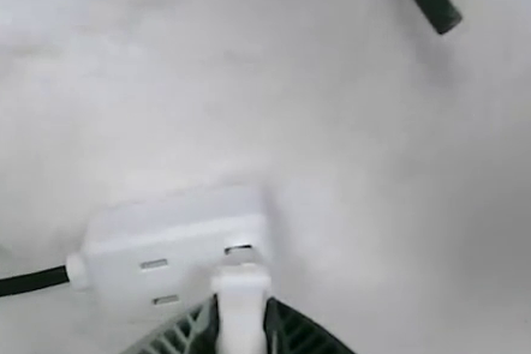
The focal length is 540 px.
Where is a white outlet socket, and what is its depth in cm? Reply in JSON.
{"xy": [148, 258], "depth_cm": 14.3}
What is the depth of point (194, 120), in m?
0.14
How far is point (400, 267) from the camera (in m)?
0.17
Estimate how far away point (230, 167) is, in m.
0.14
